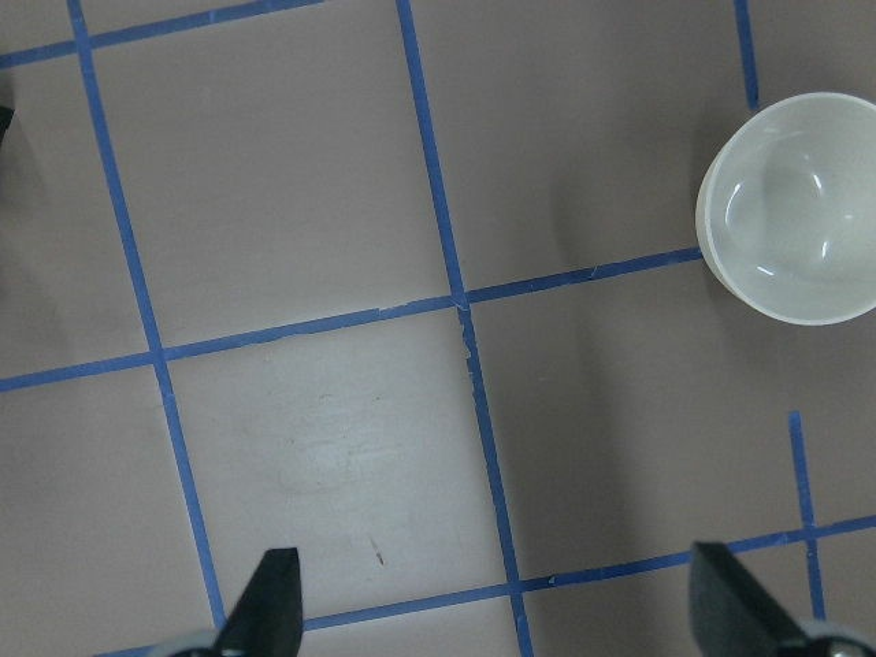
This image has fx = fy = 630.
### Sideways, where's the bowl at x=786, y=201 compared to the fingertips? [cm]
right by 24.6 cm

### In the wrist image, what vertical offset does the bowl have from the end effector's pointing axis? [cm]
up by 11.8 cm

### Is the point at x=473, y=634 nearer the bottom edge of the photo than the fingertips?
yes

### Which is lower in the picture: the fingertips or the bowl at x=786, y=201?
the fingertips

